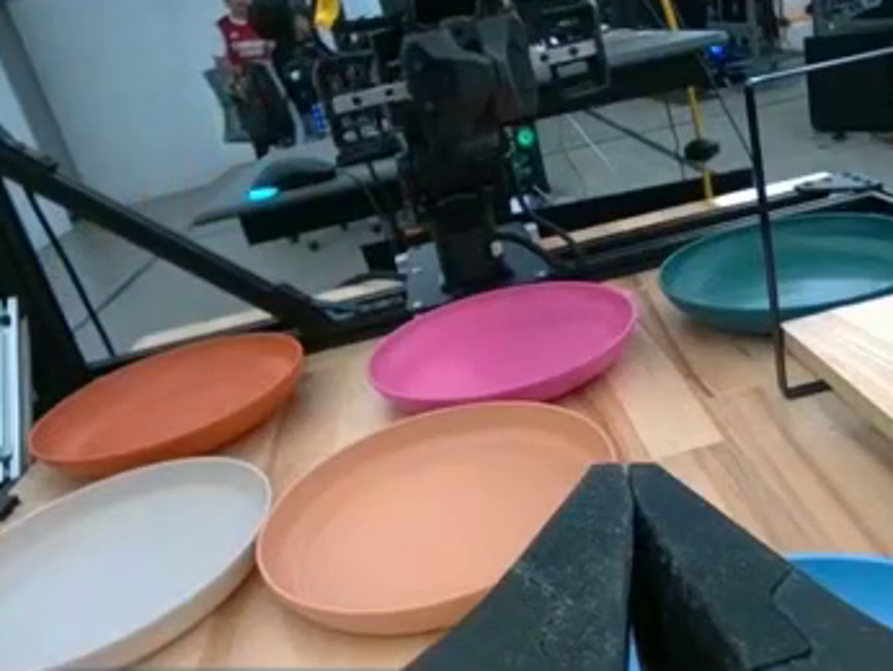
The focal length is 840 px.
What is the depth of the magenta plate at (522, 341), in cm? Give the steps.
Actual size ≈ 18.0 cm
Edge pixels: (376, 355), (628, 334)
Size in the image = sqrt((628 - 376)^2 + (355 - 334)^2) = 253 px
Depth = focal length * actual size / size in the image = 840 * 18.0 / 253 = 59.8 cm
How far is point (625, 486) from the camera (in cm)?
9.6
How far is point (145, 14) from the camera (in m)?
4.208
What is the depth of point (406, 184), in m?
0.670
